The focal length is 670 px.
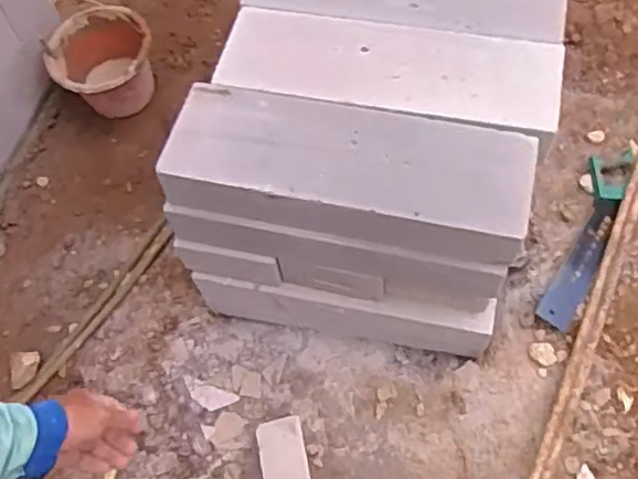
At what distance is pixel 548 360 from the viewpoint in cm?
134.5

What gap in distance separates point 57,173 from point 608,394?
147.4cm

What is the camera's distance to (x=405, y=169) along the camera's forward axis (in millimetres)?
1068

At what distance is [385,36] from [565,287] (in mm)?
653

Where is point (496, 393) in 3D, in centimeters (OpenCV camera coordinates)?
(36.1, 31.3, 134.8)

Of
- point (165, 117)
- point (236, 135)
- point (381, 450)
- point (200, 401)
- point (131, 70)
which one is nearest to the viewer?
point (236, 135)

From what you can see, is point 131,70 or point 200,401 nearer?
point 200,401

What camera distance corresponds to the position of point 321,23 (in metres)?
1.24

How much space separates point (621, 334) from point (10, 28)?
1.57m

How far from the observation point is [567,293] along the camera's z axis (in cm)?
141.1

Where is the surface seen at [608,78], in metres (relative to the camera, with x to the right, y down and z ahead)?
(0.766, -0.425, 1.761)

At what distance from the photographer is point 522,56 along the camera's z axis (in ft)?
3.85

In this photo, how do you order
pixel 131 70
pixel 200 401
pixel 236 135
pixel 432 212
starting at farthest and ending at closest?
1. pixel 131 70
2. pixel 200 401
3. pixel 236 135
4. pixel 432 212

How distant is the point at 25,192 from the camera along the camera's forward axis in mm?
1824

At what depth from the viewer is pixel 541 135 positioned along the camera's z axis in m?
1.09

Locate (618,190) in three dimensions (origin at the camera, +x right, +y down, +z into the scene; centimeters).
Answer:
(68.9, -11.3, 152.7)

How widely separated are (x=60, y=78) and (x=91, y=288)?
1.810 feet

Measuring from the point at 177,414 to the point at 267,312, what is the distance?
0.32 metres

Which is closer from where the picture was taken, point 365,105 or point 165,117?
point 365,105

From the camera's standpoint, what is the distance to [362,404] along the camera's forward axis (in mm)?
1391

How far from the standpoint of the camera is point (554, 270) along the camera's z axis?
4.750 feet

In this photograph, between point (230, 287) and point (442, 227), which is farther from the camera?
point (230, 287)

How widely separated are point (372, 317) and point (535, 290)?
372mm
